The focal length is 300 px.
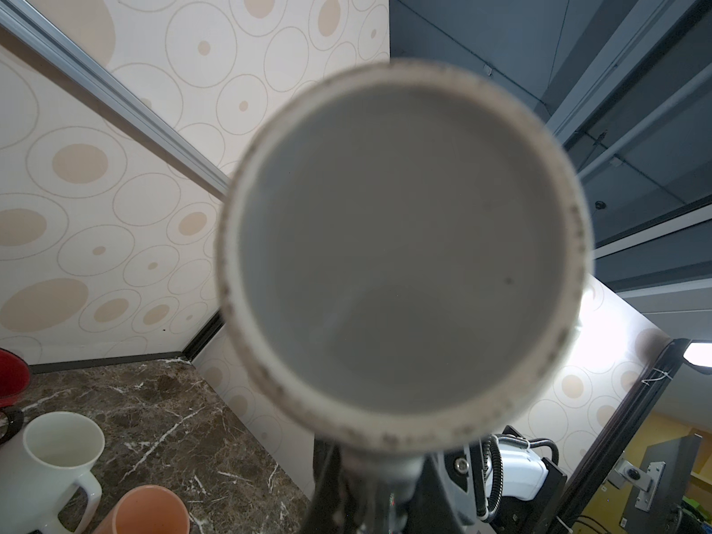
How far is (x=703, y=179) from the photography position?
7.181 ft

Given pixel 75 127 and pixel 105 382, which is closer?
pixel 75 127

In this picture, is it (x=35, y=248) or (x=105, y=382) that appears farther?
(x=105, y=382)

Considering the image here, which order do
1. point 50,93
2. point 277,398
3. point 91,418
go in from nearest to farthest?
point 277,398, point 50,93, point 91,418

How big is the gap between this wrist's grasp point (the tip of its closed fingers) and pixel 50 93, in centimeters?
49.2

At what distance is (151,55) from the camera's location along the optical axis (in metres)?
0.398

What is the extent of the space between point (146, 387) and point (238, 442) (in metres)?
0.236

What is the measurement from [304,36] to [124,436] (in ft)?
2.393

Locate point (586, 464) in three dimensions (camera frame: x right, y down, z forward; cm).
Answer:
(59.9, 47.7, 72.8)

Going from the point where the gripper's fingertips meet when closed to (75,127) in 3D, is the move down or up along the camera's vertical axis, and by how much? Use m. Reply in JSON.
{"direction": "up", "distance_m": 0.212}

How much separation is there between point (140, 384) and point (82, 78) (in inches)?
22.04

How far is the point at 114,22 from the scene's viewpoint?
354 mm

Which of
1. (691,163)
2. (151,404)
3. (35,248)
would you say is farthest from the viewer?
(691,163)

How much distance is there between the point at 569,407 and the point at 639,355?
0.234 m

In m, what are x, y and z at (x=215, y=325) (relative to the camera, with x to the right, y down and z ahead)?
(-0.414, 0.164, 0.922)

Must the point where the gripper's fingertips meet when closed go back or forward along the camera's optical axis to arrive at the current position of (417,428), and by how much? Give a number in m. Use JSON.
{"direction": "back", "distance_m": 0.049}

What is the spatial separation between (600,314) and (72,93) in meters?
1.149

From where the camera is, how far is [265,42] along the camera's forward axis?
49.7 cm

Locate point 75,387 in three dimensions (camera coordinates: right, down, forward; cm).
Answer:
(-48.7, 19.7, 55.6)

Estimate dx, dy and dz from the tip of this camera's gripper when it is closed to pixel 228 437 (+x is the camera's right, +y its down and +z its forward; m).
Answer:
(-0.304, 0.326, 0.636)

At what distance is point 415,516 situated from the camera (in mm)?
63

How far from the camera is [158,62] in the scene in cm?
41.0

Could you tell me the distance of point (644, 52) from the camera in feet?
5.540

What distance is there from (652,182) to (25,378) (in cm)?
380.2

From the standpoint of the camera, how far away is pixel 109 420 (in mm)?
552

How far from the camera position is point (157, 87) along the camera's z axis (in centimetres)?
42.7

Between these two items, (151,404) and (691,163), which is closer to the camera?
(151,404)
